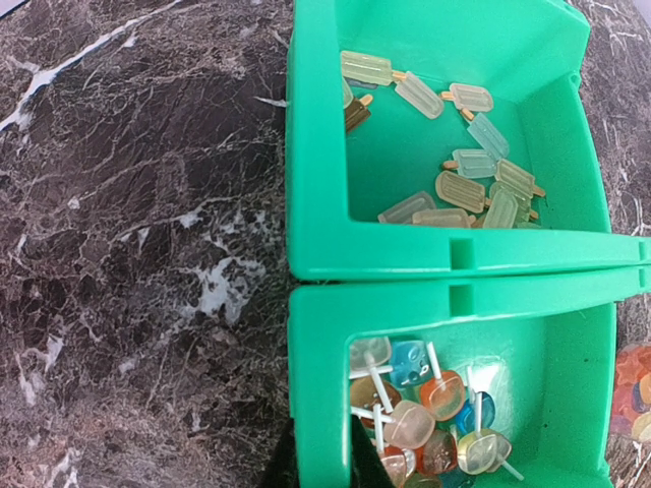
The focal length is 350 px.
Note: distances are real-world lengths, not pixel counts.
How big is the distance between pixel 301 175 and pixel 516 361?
156 mm

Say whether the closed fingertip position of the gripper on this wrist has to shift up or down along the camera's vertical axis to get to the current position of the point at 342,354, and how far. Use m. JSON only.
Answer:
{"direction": "up", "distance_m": 0.034}

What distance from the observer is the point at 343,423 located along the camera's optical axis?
61 millimetres

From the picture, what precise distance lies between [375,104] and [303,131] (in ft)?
0.357

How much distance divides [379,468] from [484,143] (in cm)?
16.6

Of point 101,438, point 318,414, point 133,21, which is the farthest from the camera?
point 133,21

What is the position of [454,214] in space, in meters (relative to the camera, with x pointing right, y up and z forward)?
(0.065, 0.015, 0.156)

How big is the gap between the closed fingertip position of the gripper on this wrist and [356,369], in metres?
0.041

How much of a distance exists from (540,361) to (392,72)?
6.75 inches

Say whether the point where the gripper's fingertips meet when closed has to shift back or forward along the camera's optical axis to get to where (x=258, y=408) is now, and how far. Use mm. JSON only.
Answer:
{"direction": "forward", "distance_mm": 52}

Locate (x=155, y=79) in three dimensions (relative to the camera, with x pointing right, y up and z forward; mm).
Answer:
(-83, 85, 153)

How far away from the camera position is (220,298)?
14.8 centimetres

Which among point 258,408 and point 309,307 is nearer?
point 309,307

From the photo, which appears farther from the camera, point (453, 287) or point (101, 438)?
point (101, 438)

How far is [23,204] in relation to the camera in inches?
5.24

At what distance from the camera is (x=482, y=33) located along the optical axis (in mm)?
129

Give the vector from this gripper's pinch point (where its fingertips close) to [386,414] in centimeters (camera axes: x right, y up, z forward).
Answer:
(2.5, -1.4, 3.6)

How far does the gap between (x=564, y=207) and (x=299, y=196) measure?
165 mm

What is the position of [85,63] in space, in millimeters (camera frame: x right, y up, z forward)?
(-129, 101, 146)

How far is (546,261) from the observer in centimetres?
7.5

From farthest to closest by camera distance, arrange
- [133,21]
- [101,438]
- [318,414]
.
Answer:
[133,21]
[101,438]
[318,414]

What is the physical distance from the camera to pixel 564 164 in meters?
0.154

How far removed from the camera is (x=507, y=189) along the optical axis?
0.165 m

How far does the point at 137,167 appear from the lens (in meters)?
0.147

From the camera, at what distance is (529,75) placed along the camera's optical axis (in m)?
0.153

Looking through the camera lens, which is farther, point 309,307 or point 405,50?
point 405,50

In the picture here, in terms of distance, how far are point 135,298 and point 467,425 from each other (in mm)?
162
